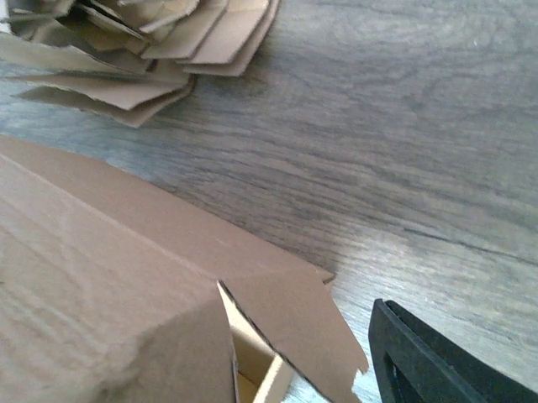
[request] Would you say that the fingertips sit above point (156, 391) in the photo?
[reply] Yes.
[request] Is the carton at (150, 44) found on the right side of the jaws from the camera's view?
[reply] No.
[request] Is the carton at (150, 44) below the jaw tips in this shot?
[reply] No.
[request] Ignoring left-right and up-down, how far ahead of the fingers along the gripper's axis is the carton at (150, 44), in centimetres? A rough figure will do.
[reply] 23 centimetres.
